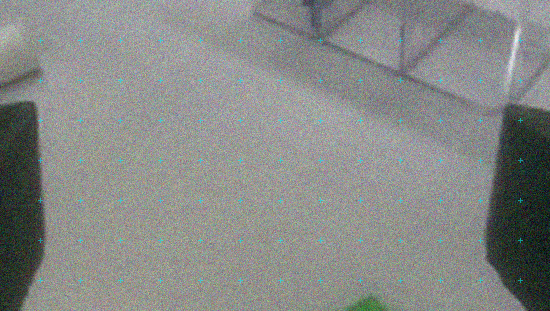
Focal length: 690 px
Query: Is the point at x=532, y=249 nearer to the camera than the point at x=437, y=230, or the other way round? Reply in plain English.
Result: The point at x=532, y=249 is closer to the camera.
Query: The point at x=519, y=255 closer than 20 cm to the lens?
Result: yes
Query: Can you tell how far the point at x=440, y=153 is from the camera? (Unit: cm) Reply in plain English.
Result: Roughly 26.1 cm from the viewpoint.
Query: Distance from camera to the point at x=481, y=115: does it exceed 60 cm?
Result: no
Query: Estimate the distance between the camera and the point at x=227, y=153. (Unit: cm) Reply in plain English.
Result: Around 26.8 cm.
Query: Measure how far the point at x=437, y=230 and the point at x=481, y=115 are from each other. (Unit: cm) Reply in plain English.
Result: About 5.7 cm apart.
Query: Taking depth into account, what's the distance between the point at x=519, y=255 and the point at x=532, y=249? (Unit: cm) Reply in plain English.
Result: They're about 0.3 cm apart.
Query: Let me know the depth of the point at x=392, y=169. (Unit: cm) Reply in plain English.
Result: 25.7 cm.
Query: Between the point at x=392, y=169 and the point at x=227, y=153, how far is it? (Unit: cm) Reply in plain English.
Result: Close to 6.2 cm.
